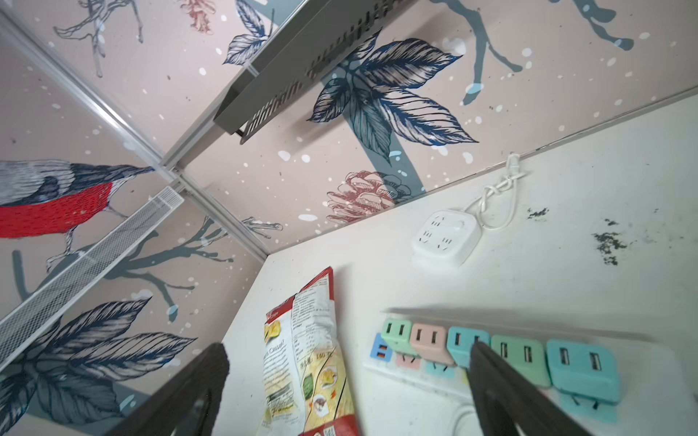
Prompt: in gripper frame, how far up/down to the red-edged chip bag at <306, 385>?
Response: Down: 29.3 centimetres.

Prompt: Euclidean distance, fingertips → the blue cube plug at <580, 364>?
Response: 21.1 centimetres.

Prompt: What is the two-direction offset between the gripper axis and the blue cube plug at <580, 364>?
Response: Right: 18.1 centimetres / down: 9.4 centimetres.

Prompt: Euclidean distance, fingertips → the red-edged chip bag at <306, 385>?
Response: 33.9 centimetres.

